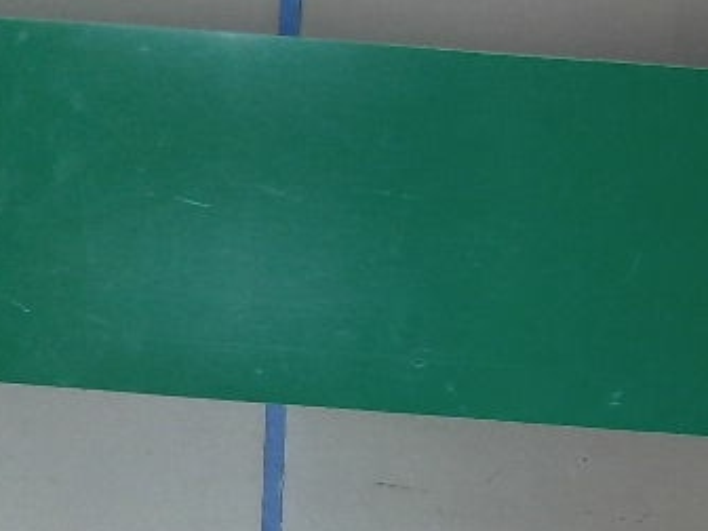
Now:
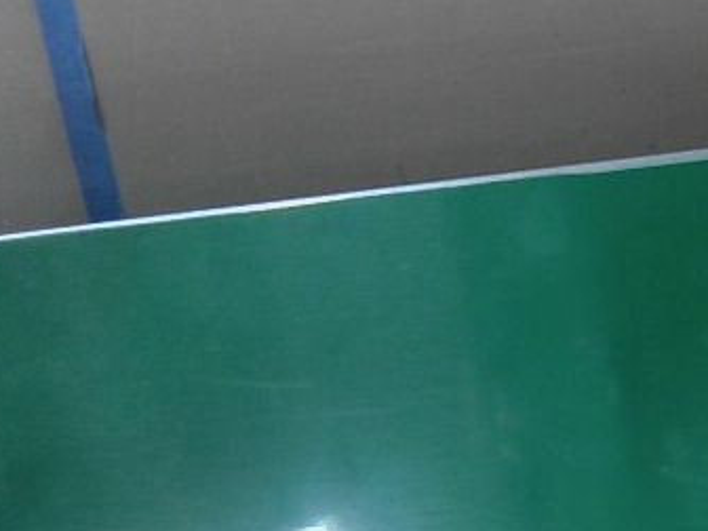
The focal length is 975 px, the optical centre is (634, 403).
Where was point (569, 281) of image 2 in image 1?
[545, 111]
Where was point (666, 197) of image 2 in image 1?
[599, 79]
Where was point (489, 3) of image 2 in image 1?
out of view
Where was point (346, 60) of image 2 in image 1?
[447, 10]
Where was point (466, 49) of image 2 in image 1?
[513, 18]
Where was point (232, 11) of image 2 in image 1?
out of view
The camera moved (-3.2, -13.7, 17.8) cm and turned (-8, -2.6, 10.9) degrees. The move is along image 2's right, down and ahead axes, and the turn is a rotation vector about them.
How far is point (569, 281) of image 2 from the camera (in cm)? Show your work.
Match in image 1: (545, 111)
Lens distortion: small
Without the rotation = (545, 111) rotated by (8, 2.6, -10.9) degrees = (516, -23)
Shift in y = -23 - 281 = -304 px
Pixels from centre = -23 - 403 = -426 px
Depth = (focal length * move down - pixels from centre * move ahead) / shift = (975 * (-13.7) - (-426) * 17.8) / (-304) = (-13357.5 - (-7582.8)) / (-304) = -5774.7 / (-304) = 19.0 cm
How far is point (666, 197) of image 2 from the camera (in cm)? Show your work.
Match in image 1: (599, 79)
Lens distortion: small
Without the rotation = (599, 79) rotated by (8, 2.6, -10.9) degrees = (565, -70)
Shift in y = -70 - 197 = -267 px
Pixels from centre = -70 - 403 = -473 px
Depth = (focal length * move down - pixels from centre * move ahead) / shift = (975 * (-13.7) - (-473) * 17.8) / (-267) = (-13357.5 - (-8419.4)) / (-267) = -4938.1 / (-267) = 18.5 cm
